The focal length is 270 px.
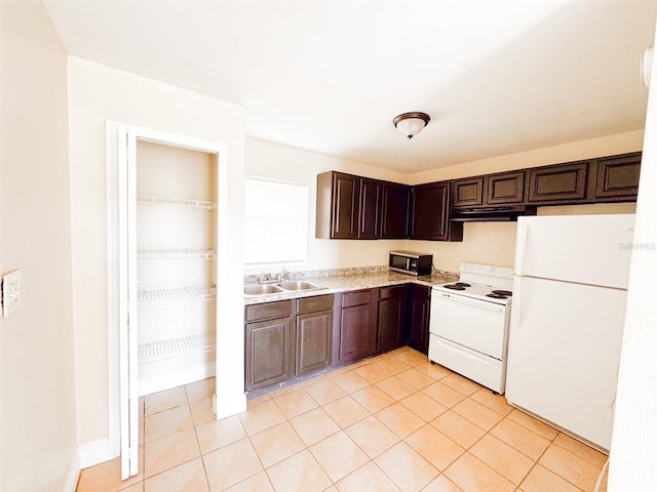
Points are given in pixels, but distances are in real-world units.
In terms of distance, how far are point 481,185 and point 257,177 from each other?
7.97 ft

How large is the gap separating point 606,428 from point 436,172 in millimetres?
3003

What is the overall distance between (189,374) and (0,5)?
102 inches

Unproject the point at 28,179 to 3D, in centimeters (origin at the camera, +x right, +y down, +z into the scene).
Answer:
(-117, -26, 104)

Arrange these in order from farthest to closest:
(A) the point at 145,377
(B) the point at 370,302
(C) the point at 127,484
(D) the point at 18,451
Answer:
1. (B) the point at 370,302
2. (A) the point at 145,377
3. (C) the point at 127,484
4. (D) the point at 18,451

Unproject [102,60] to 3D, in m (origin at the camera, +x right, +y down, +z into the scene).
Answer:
(-1.31, -1.07, 1.54)

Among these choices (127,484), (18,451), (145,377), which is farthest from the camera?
(145,377)

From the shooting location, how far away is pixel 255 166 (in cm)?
279

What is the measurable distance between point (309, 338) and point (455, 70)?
233 cm

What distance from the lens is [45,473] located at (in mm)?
1131

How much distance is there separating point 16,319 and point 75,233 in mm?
780

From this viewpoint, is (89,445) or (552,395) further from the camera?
(552,395)

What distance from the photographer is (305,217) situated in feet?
10.4

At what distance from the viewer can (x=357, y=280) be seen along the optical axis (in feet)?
10.4

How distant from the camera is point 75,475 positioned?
150 centimetres

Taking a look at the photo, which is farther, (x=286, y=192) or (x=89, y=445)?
(x=286, y=192)

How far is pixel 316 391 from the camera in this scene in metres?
2.45

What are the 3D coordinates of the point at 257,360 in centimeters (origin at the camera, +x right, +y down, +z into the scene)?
(-60, 97, 226)

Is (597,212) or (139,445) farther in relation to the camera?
(597,212)

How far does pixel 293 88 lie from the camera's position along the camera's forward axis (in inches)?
69.6

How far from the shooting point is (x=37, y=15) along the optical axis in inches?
44.1

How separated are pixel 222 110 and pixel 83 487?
8.09ft

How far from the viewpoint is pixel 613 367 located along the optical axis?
1.78 metres
